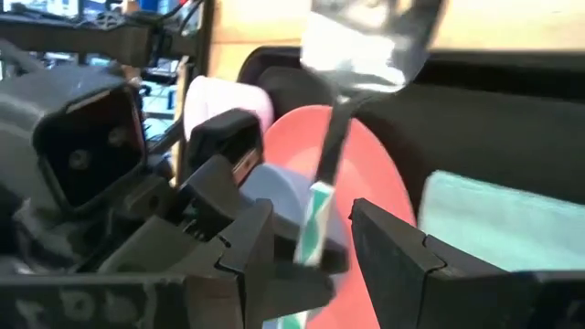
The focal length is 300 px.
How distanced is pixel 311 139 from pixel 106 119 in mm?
215

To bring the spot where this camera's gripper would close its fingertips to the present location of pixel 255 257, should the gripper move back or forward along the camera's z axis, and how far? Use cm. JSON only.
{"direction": "back", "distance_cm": 3.9}

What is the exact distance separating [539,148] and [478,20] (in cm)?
9.2

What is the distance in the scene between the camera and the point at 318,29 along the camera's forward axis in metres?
0.096

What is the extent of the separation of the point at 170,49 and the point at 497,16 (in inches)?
19.40

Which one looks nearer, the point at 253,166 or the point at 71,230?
the point at 71,230

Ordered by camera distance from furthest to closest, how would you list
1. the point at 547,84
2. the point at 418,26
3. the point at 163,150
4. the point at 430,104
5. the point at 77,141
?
the point at 163,150, the point at 430,104, the point at 547,84, the point at 77,141, the point at 418,26

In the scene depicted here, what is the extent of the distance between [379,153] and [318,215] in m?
0.157

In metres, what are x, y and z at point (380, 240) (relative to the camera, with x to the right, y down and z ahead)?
(0.025, 0.021, 0.082)

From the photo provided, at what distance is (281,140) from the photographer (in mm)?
341

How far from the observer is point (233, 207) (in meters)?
0.134

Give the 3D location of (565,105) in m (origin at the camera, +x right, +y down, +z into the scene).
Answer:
(0.149, -0.031, 0.159)

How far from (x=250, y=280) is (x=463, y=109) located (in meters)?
0.195

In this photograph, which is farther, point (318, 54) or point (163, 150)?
point (163, 150)

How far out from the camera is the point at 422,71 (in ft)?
0.711

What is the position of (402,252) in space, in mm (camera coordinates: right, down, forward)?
(26, 21, 70)

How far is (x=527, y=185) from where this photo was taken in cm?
17.2

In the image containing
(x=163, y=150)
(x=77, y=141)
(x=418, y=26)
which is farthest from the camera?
(x=163, y=150)

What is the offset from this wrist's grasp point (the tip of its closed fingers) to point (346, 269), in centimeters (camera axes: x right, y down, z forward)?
(1.1, 2.1, 0.3)

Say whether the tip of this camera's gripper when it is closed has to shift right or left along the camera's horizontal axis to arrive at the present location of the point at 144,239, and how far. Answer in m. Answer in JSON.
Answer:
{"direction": "left", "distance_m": 0.064}

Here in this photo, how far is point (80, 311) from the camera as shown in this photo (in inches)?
1.32

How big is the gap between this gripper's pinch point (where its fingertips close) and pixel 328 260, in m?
0.018

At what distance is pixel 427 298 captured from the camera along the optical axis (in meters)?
0.062

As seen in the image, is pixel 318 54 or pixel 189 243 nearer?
pixel 318 54

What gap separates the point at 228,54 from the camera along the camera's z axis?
0.488m

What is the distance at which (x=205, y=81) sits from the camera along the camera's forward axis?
341 mm
